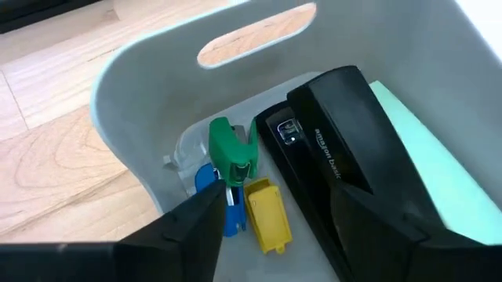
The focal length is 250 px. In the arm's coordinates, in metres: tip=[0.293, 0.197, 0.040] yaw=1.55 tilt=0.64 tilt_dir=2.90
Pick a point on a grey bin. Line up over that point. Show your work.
Grey bin: at (118, 117)
Spot straight below the gripper: (266, 191)
Gap right in the image ~ -0.058 m
Gap up in the image ~ 0.020 m
Image right, in the arm's axes = (cos(yaw), sin(yaw)) = (cos(1.55), sin(1.55)) = (0.021, 1.000)
Image up, in the arm's axes = (-sin(yaw), cos(yaw)) = (-1.000, 0.021)
Move = gap right * image right + gap up * image up = -0.058 * (0.021, 1.000) + 0.020 * (-1.000, 0.021) = (-0.021, -0.058) m
Target = tip + move = (0.293, 0.197) + (-0.021, -0.058) = (0.272, 0.139) m
Length of the move = sqrt((-0.021)**2 + (-0.058)**2) = 0.062 m
Lined up before moving (within 0.02 m)? 0.062 >= 0.02, so no
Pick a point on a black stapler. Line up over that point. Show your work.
Black stapler: at (329, 157)
Spot straight below the gripper: (266, 191)
Gap right in the image ~ 0.021 m
Gap up in the image ~ 0.011 m
Image right, in the arm's axes = (cos(yaw), sin(yaw)) = (cos(1.55), sin(1.55)) = (0.021, 1.000)
Image up, in the arm's axes = (-sin(yaw), cos(yaw)) = (-1.000, 0.021)
Move = gap right * image right + gap up * image up = 0.021 * (0.021, 1.000) + 0.011 * (-1.000, 0.021) = (-0.011, 0.021) m
Target = tip + move = (0.293, 0.197) + (-0.011, 0.021) = (0.282, 0.218) m
Length of the move = sqrt((-0.011)**2 + 0.021**2) = 0.024 m
Lined up before moving (within 0.02 m)? 0.024 >= 0.02, so no
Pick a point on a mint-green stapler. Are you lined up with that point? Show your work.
Mint-green stapler: at (424, 172)
Spot straight below the gripper: (266, 191)
Gap right in the image ~ 0.066 m
Gap up in the image ~ 0.005 m
Image right, in the arm's axes = (cos(yaw), sin(yaw)) = (cos(1.55), sin(1.55)) = (0.021, 1.000)
Image up, in the arm's axes = (-sin(yaw), cos(yaw)) = (-1.000, 0.021)
Move = gap right * image right + gap up * image up = 0.066 * (0.021, 1.000) + 0.005 * (-1.000, 0.021) = (-0.004, 0.066) m
Target = tip + move = (0.293, 0.197) + (-0.004, 0.066) = (0.289, 0.263) m
Length of the move = sqrt((-0.004)**2 + 0.066**2) = 0.066 m
Lined up (within 0.02 m)? 0.066 >= 0.02, so no
